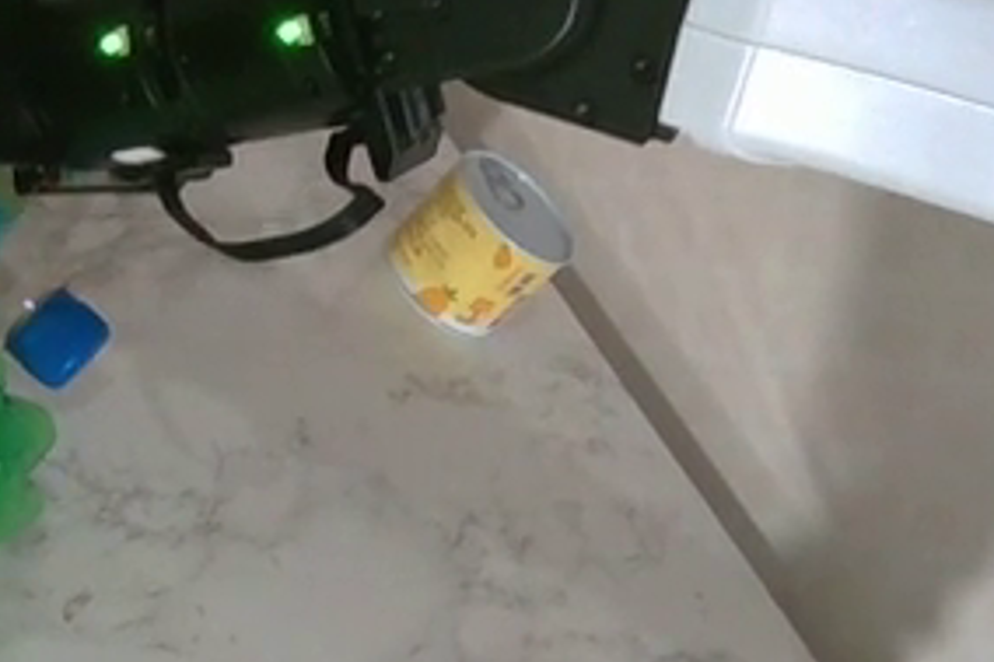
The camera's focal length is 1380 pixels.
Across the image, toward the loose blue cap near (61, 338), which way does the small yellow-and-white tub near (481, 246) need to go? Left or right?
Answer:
left
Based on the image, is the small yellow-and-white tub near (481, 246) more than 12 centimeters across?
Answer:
Nope.
